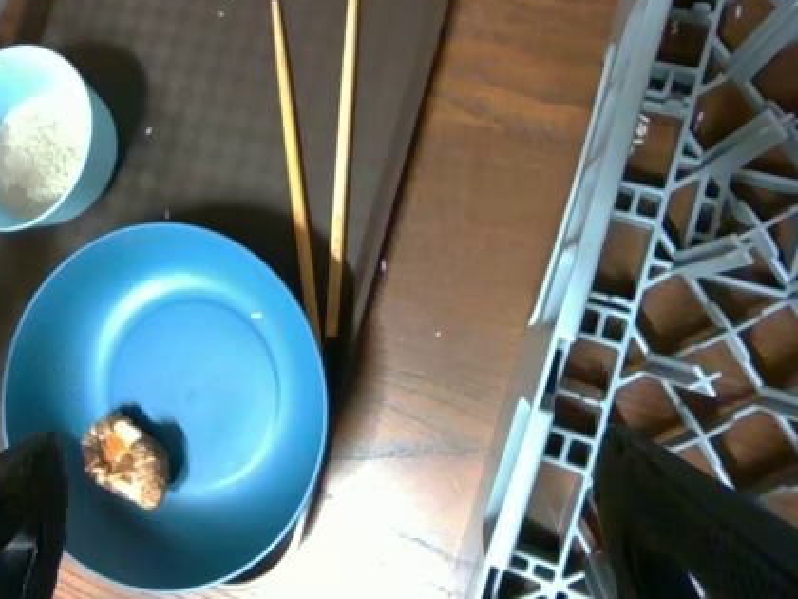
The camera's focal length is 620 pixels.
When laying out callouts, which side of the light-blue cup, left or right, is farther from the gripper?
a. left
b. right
a
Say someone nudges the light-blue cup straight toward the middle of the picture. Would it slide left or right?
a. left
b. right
b
